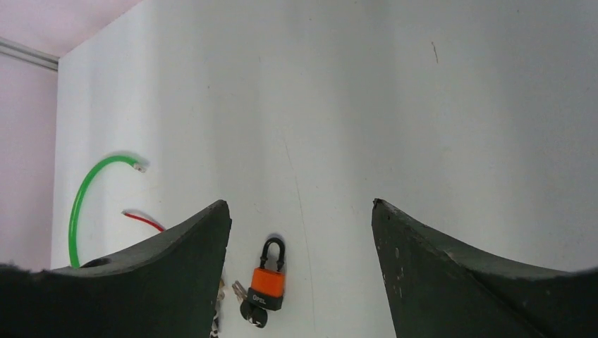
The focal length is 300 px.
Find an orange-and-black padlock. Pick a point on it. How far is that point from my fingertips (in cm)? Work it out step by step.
Where the fingertips would meet: pixel (300, 205), depth: about 14.9 cm
Orange-and-black padlock: pixel (266, 290), depth: about 37.3 cm
Ahead = object depth - fingertip depth = 37.3 - 14.9 = 22.4 cm
Right of the fingertips: about -4.2 cm
Down from the fingertips: about 13.1 cm
Straight-line distance = sqrt(ahead^2 + right^2 + down^2) = sqrt(22.4^2 + (-4.2)^2 + 13.1^2) = 26.3 cm
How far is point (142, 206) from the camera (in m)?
0.543
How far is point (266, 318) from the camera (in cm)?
38.2
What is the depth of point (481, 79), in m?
0.300
